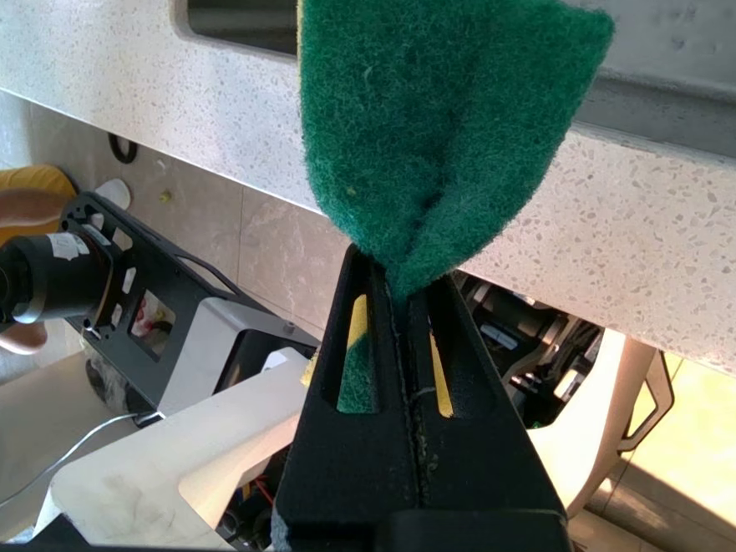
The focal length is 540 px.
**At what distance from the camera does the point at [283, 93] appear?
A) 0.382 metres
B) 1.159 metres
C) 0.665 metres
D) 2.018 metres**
A

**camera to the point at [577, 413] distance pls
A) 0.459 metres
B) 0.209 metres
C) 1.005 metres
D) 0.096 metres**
C

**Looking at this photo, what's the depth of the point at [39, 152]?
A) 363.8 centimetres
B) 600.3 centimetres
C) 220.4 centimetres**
C

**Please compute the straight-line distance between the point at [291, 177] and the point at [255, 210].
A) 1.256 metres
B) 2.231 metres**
A

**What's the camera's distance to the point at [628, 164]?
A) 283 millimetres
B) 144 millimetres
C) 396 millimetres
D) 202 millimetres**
A

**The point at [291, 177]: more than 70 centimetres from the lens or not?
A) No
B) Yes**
A

